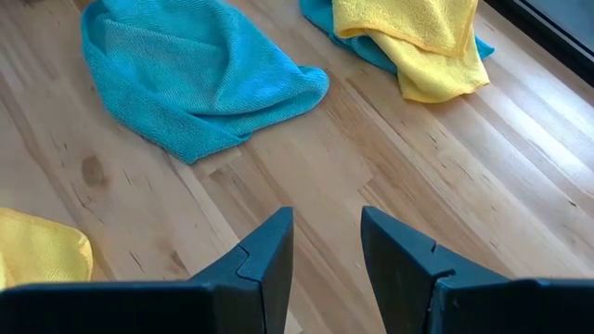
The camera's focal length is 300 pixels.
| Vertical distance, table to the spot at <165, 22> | 25mm |
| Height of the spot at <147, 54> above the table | 19mm |
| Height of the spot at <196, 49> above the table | 23mm |
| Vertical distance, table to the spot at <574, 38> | 18mm |
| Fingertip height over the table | 142mm |
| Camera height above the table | 249mm |
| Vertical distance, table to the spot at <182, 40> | 25mm |
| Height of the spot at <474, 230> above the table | 0mm |
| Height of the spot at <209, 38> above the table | 23mm |
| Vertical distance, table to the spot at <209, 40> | 22mm |
